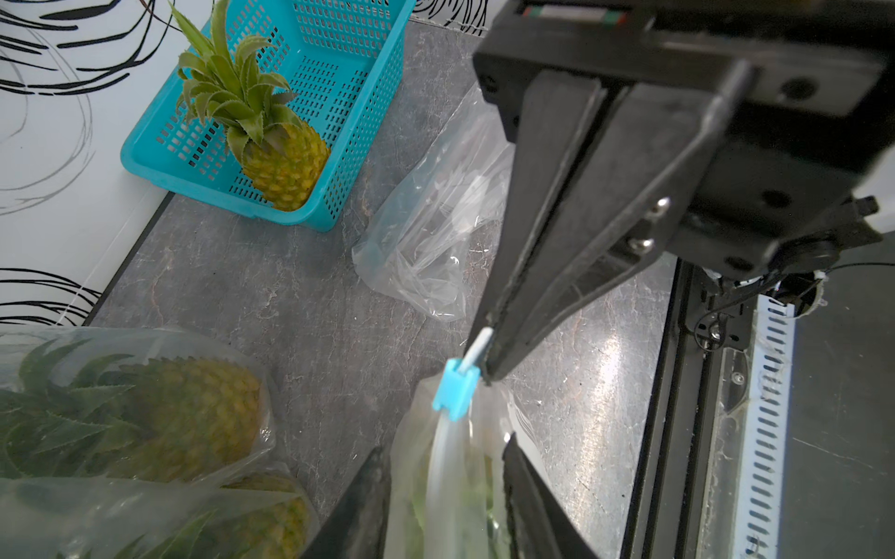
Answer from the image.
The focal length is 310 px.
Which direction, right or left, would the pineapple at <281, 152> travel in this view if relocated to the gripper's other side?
Right.
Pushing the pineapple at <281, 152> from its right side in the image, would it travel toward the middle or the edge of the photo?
The edge.
